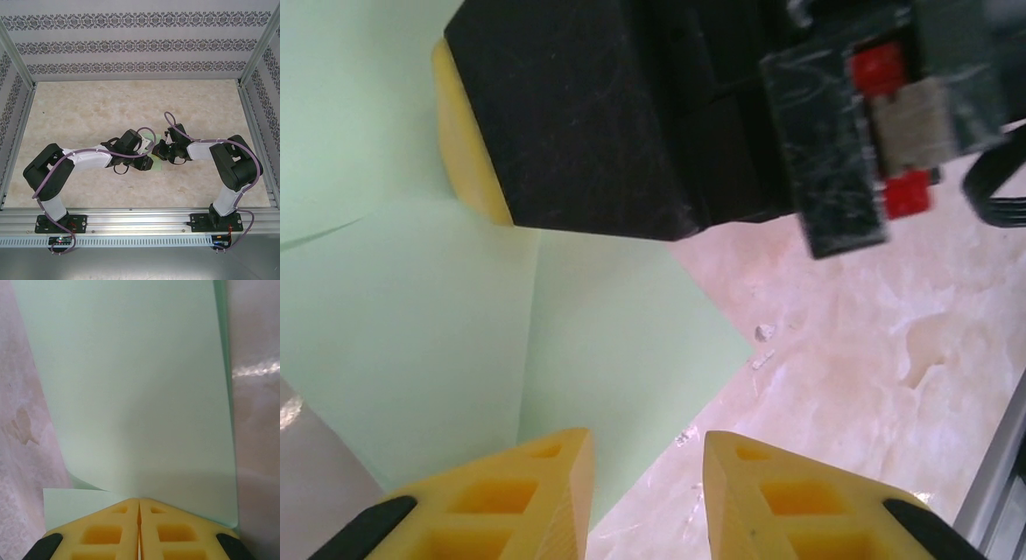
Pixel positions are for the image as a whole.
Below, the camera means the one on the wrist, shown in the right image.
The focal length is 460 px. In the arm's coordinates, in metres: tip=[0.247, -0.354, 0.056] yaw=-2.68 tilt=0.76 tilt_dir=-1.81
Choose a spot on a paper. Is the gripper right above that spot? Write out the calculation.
Paper: pixel (420, 315)
Spot straight below the gripper: (573, 418)
Gap right in the image ≈ -0.041 m
Gap up in the image ≈ 0.028 m
Image right, in the arm's axes = (cos(yaw), sin(yaw)) = (cos(-2.68), sin(-2.68)) = (-0.895, -0.445)
Image up, in the arm's axes = (-sin(yaw), cos(yaw)) = (0.445, -0.895)
Move = gap right * image right + gap up * image up = -0.041 * (-0.895, -0.445) + 0.028 * (0.445, -0.895) = (0.049, -0.007) m
Target = tip + move = (0.247, -0.354) + (0.049, -0.007) = (0.296, -0.361) m
Distance to move = sqrt(0.049^2 + (-0.007)^2) = 0.049 m
Lined up (within 0.02 m)? 0.049 >= 0.02, so no
